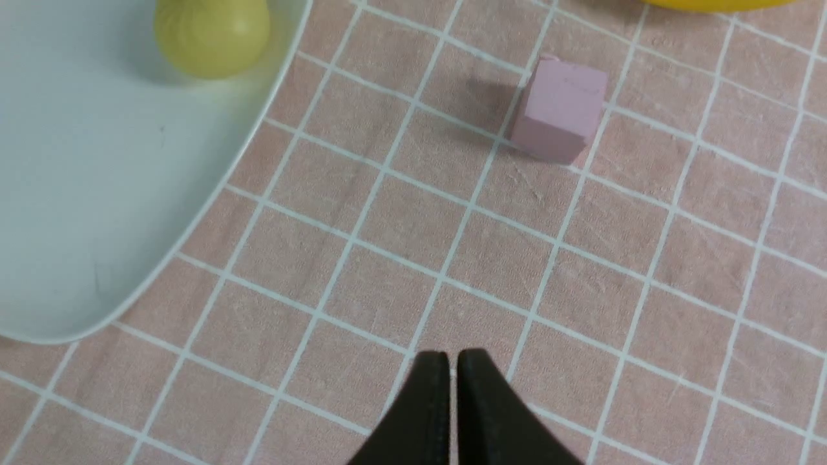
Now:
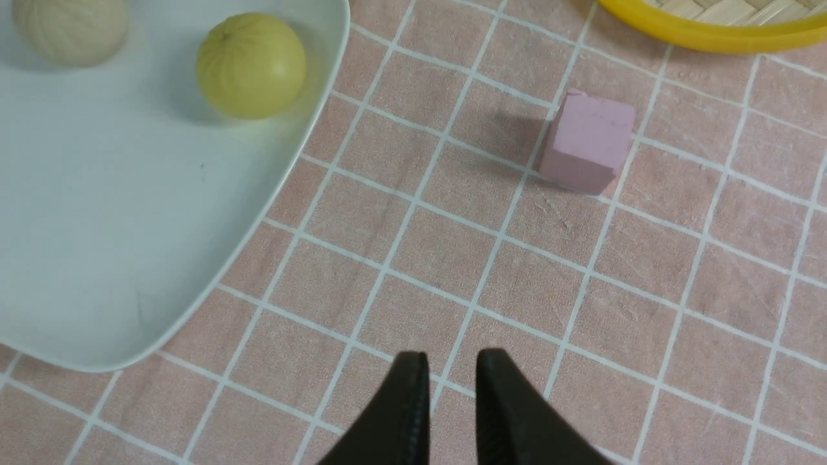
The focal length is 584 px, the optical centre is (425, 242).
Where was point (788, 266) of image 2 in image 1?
[754, 238]
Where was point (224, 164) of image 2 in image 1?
[182, 127]
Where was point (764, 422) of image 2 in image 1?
[726, 393]
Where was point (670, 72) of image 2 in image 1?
[645, 38]
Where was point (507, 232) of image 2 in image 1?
[477, 202]
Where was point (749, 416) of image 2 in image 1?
[711, 387]
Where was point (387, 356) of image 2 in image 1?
[355, 329]
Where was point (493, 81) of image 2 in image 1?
[466, 45]
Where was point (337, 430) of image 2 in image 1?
[302, 404]
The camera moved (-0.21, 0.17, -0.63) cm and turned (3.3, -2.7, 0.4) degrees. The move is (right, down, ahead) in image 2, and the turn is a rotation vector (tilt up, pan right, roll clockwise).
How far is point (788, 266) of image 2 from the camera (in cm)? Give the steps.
Same point in image 1: (754, 238)
Lens distortion: small
With the camera's turn undone = (754, 238) rotated by (-3.3, 2.7, -0.4) degrees = (792, 270)
Parallax in x = 792 - 788 = 4 px, too small to triangulate
Depth ≈ 30.0 cm
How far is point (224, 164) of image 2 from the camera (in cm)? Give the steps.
Same point in image 1: (182, 127)
Lens distortion: small
With the camera's turn undone = (182, 127) rotated by (-3.3, 2.7, -0.4) degrees = (215, 165)
Parallax in x = 215 - 224 = -9 px, too small to triangulate
Depth ≈ 30.6 cm
